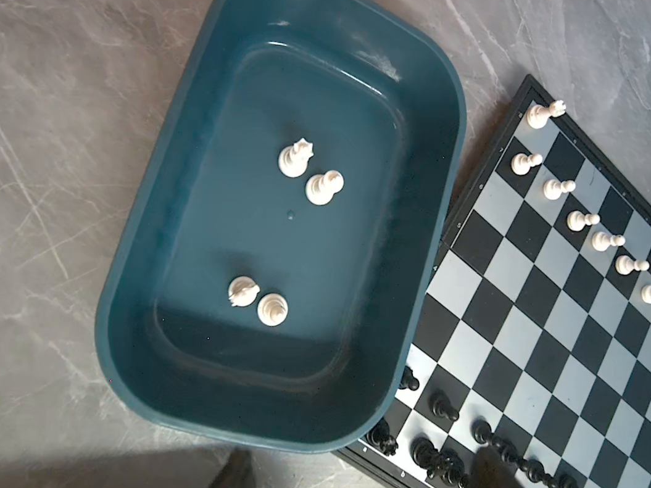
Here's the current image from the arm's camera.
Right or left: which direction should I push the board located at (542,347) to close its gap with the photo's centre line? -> left
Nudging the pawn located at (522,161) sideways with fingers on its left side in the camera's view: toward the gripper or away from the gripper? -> away from the gripper
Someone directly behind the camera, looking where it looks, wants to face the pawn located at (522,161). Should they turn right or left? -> right
